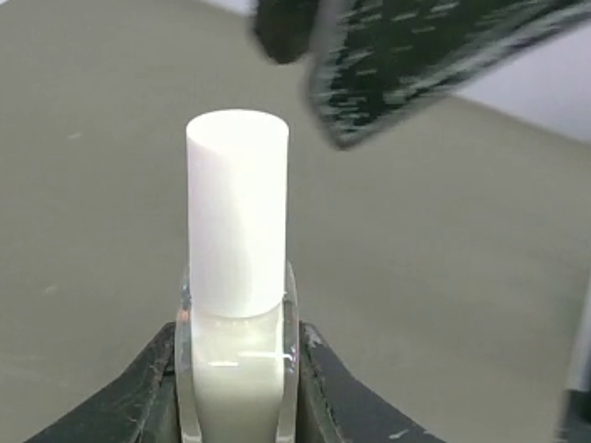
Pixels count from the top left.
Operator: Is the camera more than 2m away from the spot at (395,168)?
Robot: No
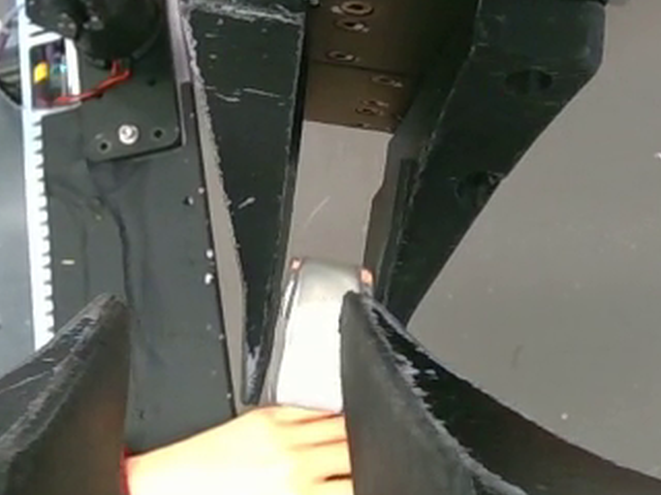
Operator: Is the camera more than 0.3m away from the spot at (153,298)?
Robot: Yes
